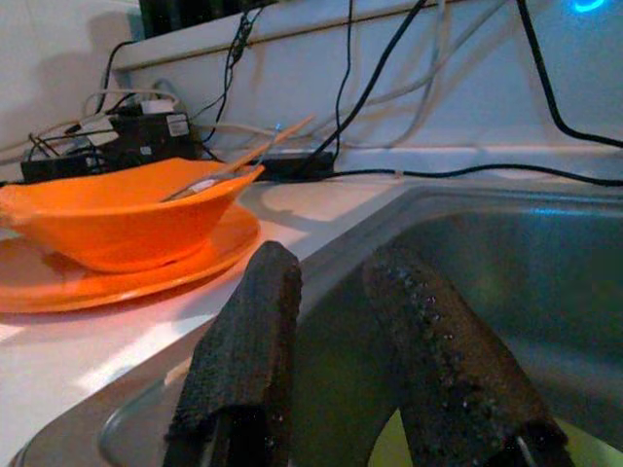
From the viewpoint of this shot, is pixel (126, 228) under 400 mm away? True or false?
True

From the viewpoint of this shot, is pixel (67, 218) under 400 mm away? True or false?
True

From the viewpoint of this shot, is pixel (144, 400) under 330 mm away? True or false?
True

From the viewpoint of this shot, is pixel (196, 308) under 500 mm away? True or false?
True

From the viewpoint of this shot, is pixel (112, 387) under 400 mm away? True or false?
True

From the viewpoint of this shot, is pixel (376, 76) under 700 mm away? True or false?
True

